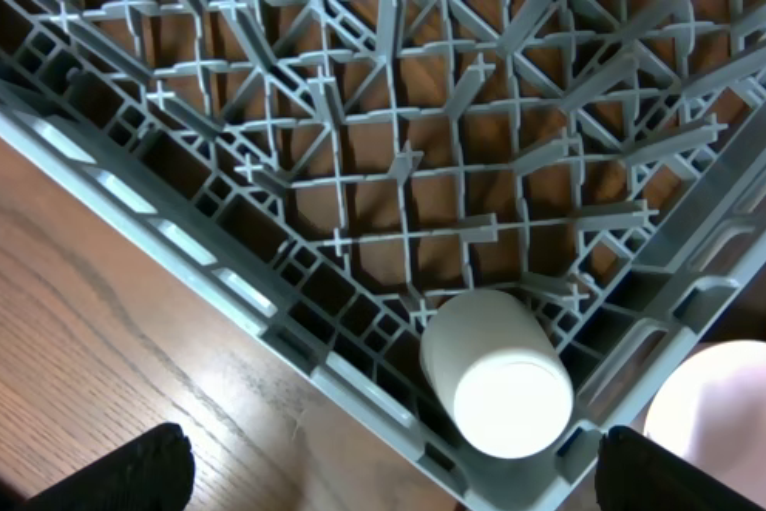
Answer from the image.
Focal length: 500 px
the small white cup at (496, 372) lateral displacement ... 5 centimetres to the right
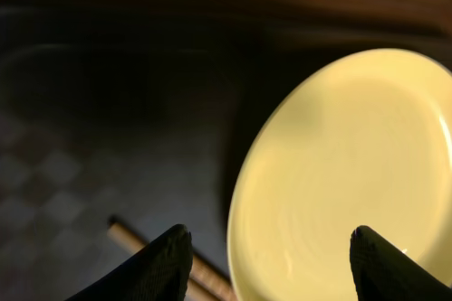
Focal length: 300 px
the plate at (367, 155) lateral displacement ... 6 centimetres to the right
